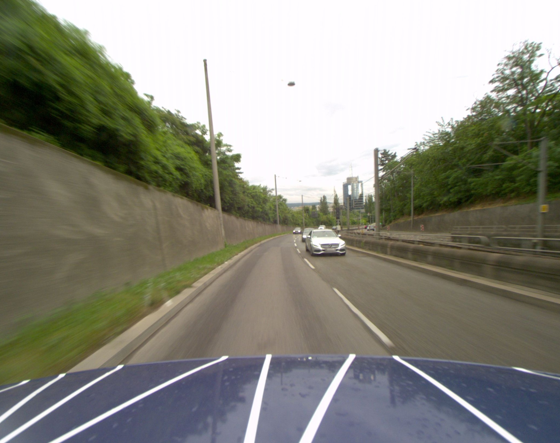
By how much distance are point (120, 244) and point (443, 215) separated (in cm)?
4232

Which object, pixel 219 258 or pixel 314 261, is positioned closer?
pixel 219 258

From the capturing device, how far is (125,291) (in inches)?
211

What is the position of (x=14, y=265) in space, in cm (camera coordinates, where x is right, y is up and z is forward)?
(-355, -59, 312)

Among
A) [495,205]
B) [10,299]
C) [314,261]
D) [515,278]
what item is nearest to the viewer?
[10,299]

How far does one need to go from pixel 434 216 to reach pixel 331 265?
36.5 m

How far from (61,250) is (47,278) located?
52cm

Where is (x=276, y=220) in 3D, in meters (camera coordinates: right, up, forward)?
(-1.07, 0.04, 55.89)

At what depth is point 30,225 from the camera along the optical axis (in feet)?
11.3

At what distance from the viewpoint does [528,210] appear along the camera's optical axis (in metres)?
24.0

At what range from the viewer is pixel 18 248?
10.5 feet

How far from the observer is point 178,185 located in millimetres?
11681

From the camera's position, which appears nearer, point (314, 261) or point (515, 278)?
point (515, 278)

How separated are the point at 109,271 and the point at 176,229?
3.93 metres

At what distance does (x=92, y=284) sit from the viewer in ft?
14.4

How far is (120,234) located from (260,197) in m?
30.1

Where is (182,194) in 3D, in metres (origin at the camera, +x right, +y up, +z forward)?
(-5.26, 1.42, 13.04)

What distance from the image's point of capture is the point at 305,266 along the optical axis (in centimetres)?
1077

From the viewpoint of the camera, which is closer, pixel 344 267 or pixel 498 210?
pixel 344 267

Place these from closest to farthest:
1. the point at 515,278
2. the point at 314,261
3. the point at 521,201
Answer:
the point at 515,278, the point at 314,261, the point at 521,201

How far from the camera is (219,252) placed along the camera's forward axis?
13.7 meters

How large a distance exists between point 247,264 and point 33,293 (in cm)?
819

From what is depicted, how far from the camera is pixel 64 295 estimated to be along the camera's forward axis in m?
3.78
